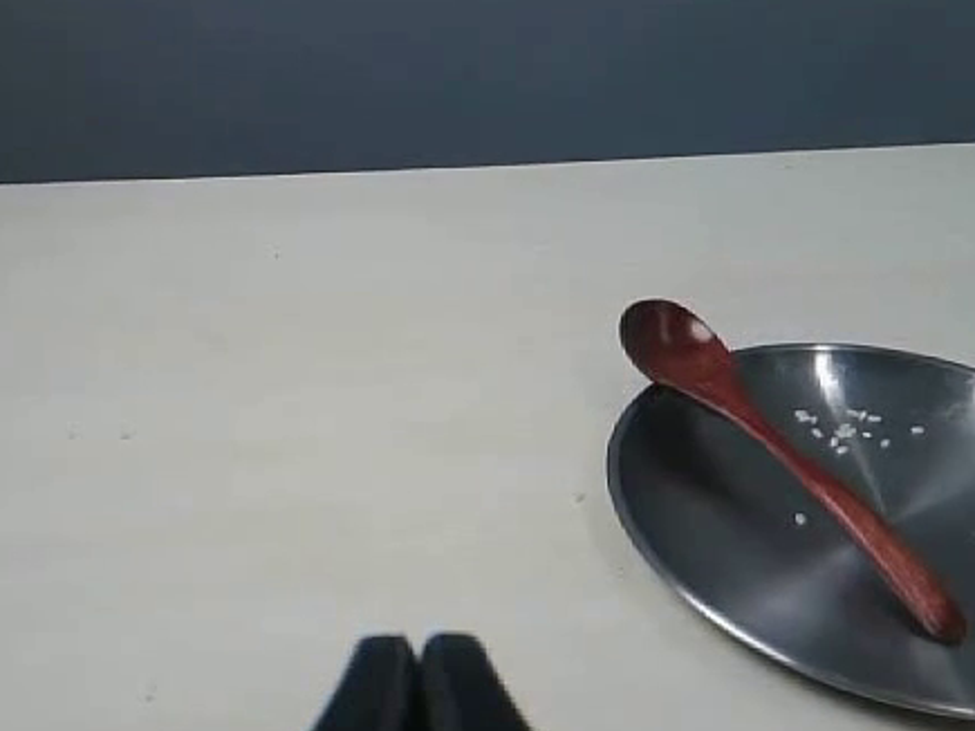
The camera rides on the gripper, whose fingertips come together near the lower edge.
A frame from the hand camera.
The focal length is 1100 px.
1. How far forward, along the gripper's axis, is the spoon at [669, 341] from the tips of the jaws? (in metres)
Around 0.327 m to go.
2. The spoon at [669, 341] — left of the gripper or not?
no
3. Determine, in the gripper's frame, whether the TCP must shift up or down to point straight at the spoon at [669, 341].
You'd move down.
